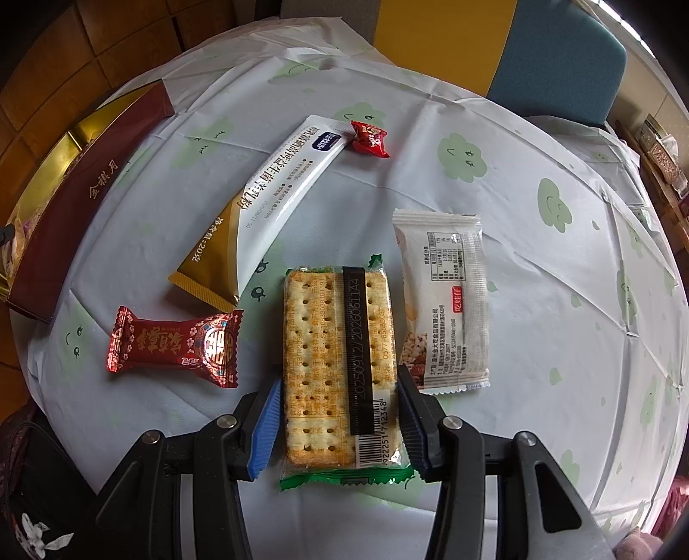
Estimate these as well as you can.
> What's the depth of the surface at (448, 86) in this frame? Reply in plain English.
The z-distance from the camera to the surface at (448, 86) is 21.9cm.
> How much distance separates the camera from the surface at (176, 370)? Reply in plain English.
From the viewpoint of this photo, the surface at (176, 370) is 11.5cm away.
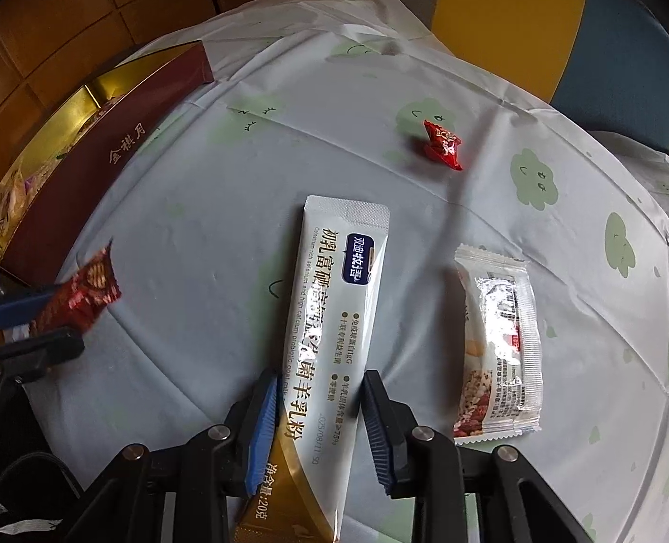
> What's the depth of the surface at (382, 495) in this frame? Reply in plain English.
The z-distance from the camera to the surface at (382, 495) is 9.4cm.
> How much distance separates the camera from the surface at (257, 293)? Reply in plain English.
From the viewpoint of this photo, the surface at (257, 293) is 13.4cm away.
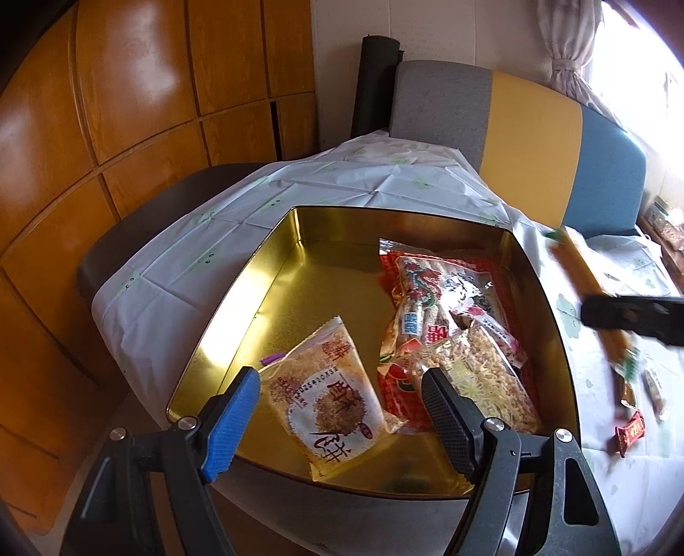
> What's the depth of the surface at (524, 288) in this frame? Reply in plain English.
The z-distance from the camera to the surface at (524, 288) is 22.2cm.
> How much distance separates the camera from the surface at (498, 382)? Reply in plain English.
From the viewpoint of this photo, the surface at (498, 382) is 15.6cm away.
